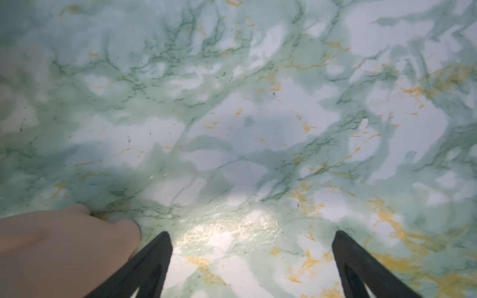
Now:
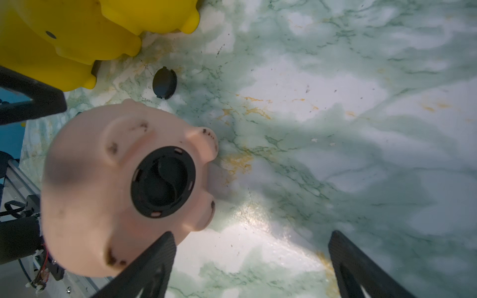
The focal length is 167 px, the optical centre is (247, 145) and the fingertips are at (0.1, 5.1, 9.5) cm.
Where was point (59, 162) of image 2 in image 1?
out of view
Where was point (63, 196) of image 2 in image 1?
out of view
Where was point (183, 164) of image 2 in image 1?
out of view
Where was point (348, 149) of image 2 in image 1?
[177, 173]
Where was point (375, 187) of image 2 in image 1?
[203, 191]
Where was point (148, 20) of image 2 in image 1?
out of view
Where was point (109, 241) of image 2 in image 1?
out of view
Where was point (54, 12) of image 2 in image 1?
out of view
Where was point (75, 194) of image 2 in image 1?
out of view
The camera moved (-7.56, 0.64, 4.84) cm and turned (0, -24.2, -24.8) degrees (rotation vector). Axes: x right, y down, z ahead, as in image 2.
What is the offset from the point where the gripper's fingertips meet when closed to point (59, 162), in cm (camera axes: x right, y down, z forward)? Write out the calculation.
Same point in image 1: out of view, so can't triangulate
Depth ≈ 8.7 cm
Right of the camera = (x - centre x) · depth / focal length = (59 - 247) · 8.7 / 167 = -9.8 cm
Down from the camera = (y - centre y) · depth / focal length = (162 - 145) · 8.7 / 167 = 0.9 cm
From the fingertips = (right, down, depth) - fingertips = (-9.8, 0.9, 8.7) - (0.1, 5.1, 9.5) = (-9.9, -4.2, -0.8) cm
Between the fingers? no
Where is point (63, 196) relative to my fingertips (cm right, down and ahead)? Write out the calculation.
Same point in image 1: out of view, so can't triangulate
Depth ≈ 8.3 cm
Right of the camera ≈ -9.2 cm
Down from the camera ≈ 2.3 cm
From the fingertips = (right, down, depth) - fingertips = (-9.2, 2.3, 8.3) - (0.1, 5.1, 9.5) = (-9.3, -2.8, -1.2) cm
Between the fingers? no
